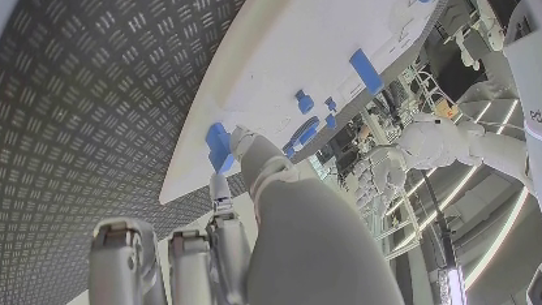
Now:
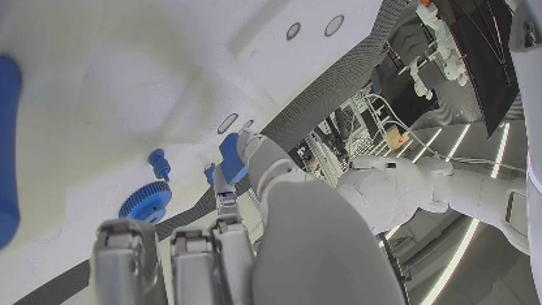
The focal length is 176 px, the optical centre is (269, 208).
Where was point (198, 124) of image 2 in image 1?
[343, 87]
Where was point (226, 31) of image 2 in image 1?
[370, 51]
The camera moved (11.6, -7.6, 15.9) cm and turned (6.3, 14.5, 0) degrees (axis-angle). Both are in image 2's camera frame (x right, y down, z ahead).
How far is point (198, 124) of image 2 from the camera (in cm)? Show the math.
Same point in image 1: (343, 87)
Lens distortion: too large to triangulate
Depth: about 13.8 cm
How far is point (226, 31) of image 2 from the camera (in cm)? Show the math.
Same point in image 1: (370, 51)
Lens distortion: too large to triangulate
Depth: about 8.1 cm
